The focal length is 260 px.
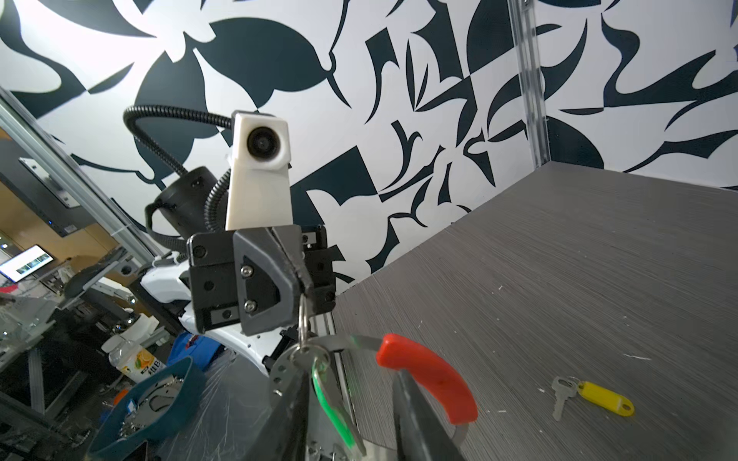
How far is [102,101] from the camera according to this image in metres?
0.51

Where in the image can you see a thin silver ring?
(303, 315)

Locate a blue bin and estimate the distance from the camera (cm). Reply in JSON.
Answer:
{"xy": [148, 402], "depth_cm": 66.3}

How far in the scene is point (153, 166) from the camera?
563 millimetres

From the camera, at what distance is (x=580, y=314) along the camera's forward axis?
15.22 inches

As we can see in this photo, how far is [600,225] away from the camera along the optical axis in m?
0.49

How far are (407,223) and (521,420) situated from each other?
0.50 metres

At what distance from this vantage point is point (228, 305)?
0.616ft

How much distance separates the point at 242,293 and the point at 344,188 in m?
0.54

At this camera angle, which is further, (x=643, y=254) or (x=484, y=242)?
(x=484, y=242)

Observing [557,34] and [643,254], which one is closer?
[643,254]

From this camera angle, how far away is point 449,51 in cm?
61.8

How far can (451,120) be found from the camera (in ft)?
2.23

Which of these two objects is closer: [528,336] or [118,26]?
[528,336]

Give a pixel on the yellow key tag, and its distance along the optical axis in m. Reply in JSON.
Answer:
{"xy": [607, 398], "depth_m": 0.302}

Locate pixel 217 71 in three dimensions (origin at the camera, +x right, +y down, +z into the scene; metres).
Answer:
(-0.275, -0.311, 0.531)

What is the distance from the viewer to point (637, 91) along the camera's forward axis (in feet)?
1.64

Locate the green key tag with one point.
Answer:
(335, 418)

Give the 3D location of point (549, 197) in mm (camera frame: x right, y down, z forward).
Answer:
(467, -78, 608)

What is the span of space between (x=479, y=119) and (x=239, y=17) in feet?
1.98

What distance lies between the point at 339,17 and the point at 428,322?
617 millimetres
